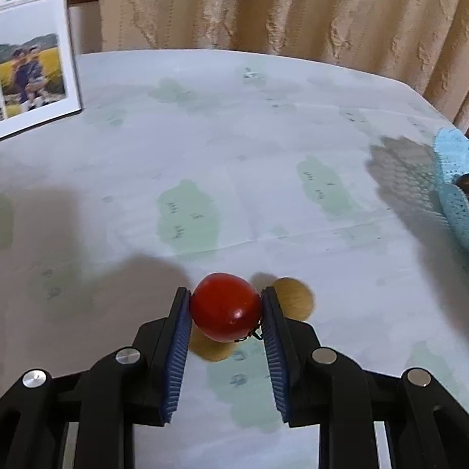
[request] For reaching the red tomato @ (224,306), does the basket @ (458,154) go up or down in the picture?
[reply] Down
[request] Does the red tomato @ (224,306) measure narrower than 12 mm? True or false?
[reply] False
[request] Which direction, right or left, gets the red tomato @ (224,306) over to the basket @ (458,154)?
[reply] Right
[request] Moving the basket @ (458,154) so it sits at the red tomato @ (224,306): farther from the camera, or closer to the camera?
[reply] Closer
